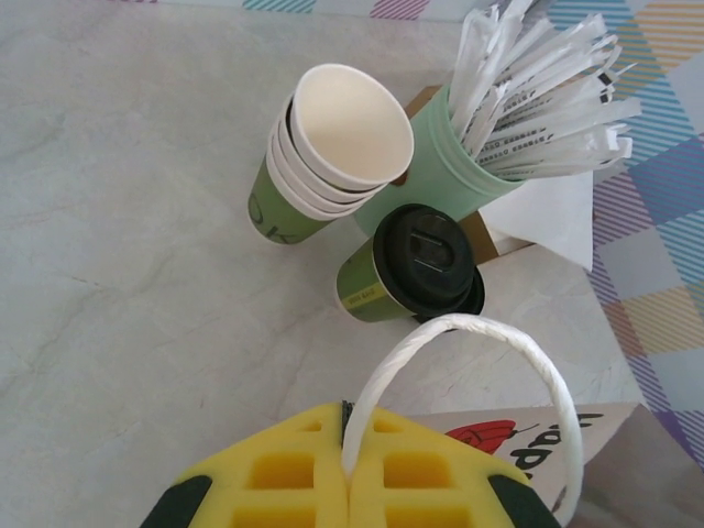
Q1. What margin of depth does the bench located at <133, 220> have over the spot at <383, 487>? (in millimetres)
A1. 287 mm

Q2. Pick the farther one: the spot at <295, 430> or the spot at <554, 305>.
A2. The spot at <554, 305>

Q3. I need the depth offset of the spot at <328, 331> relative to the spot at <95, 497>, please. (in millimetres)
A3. 115 mm

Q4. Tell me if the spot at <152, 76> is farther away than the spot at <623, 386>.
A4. No

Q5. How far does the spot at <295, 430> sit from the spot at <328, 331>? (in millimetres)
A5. 323 mm

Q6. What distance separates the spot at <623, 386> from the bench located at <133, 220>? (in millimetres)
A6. 622 mm

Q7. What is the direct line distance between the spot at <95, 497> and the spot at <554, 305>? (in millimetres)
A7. 527 mm

